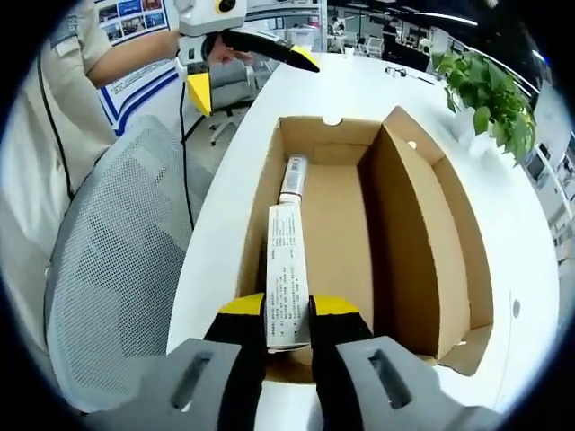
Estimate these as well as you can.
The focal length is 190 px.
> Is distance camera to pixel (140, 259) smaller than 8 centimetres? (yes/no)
no
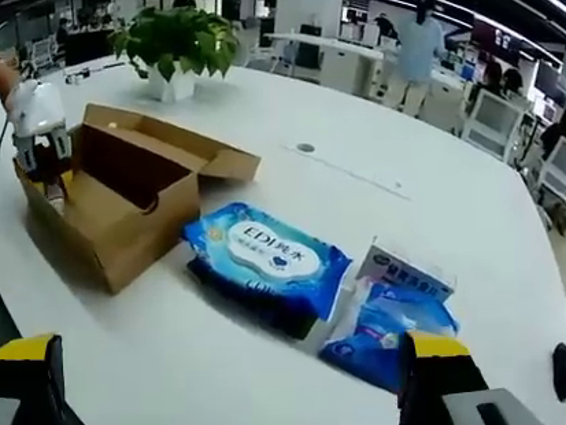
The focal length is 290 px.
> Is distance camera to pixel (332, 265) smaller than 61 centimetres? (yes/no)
yes
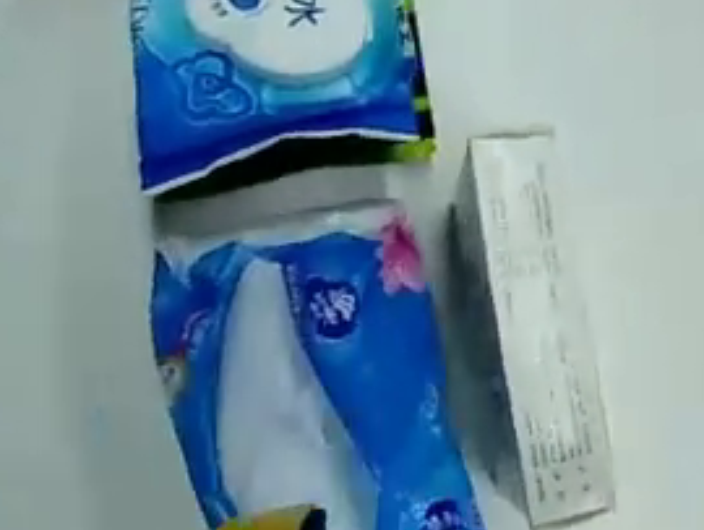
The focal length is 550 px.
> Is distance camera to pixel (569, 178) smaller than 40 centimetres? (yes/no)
yes
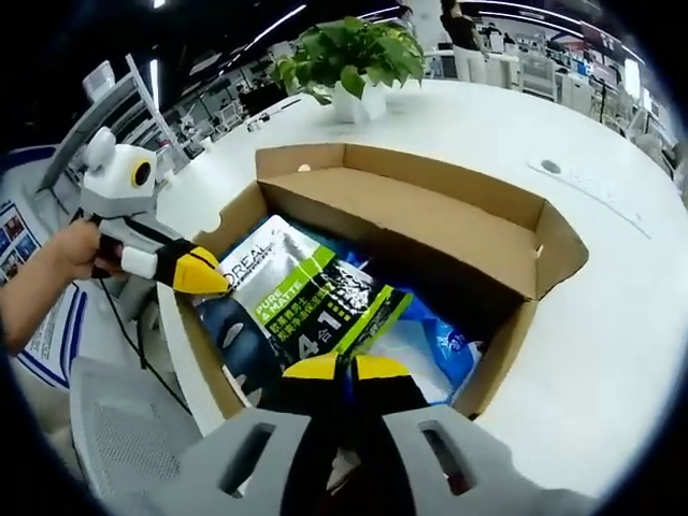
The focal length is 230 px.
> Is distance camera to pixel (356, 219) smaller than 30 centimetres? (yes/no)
yes
